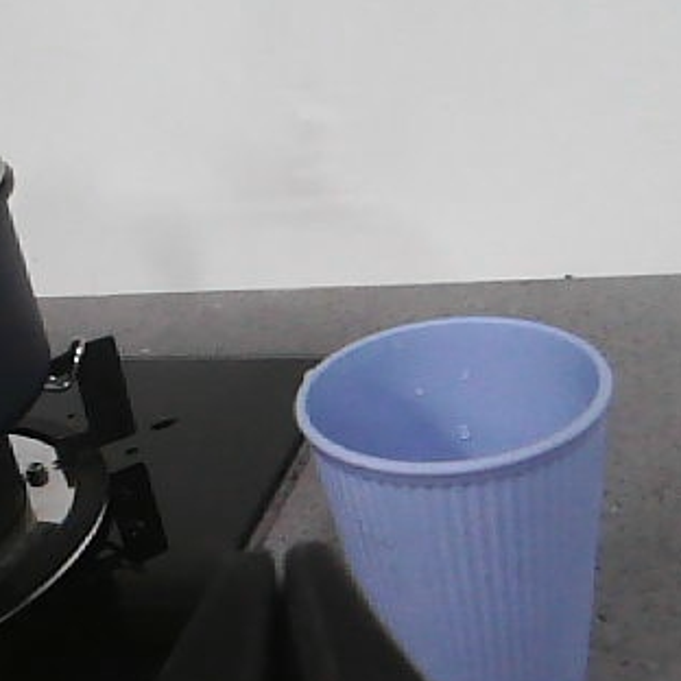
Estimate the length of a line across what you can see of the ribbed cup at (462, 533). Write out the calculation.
Physical size ~ 6.4 cm
Endpoints: (337, 523), (594, 545)
Size in the image = sqrt((594 - 337)**2 + (545 - 523)**2) = 258 px
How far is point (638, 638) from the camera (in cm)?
33.5
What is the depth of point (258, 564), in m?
0.11
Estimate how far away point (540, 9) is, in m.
0.55
